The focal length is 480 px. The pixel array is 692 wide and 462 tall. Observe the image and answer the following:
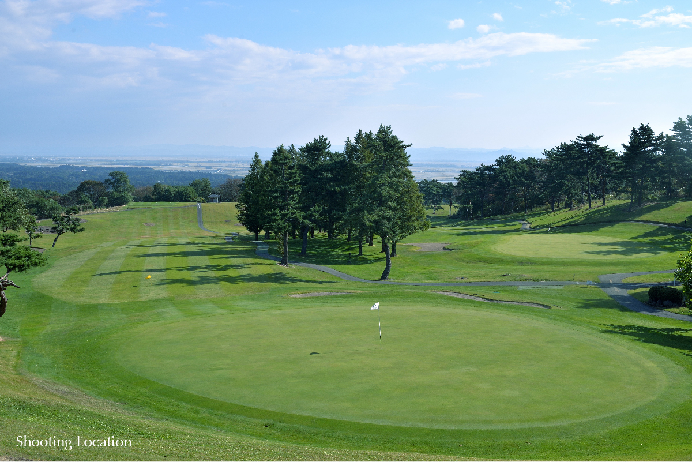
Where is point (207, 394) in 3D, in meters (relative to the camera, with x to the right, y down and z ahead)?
(-5.52, 6.52, 19.23)

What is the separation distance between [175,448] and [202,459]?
1217 millimetres

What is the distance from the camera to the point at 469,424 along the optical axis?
53.9 ft

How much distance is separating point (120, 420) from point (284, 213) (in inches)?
1987

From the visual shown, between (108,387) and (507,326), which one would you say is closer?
(108,387)

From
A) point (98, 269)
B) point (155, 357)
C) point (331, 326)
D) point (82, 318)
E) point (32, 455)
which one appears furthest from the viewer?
point (98, 269)

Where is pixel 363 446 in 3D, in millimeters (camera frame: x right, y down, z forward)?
(541, 6861, 15305)

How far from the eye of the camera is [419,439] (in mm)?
15750

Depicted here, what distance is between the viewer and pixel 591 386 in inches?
779

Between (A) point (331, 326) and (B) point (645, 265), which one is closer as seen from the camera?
(A) point (331, 326)

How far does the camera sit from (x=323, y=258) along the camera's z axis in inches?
2972

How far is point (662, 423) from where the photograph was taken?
56.6 feet

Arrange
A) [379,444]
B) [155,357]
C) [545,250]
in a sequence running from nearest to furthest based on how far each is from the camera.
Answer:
[379,444], [155,357], [545,250]

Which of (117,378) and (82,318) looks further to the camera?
(82,318)

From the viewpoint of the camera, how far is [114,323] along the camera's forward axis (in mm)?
34406

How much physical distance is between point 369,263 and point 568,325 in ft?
136

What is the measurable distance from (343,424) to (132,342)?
16700mm

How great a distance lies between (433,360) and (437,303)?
57.2 ft

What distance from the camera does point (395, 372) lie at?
2106 centimetres

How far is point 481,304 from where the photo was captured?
40.2 meters

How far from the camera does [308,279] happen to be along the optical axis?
58.1 m

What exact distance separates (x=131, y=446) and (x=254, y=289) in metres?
35.5

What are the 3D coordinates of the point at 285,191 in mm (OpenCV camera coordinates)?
(-8361, -5440, 66750)
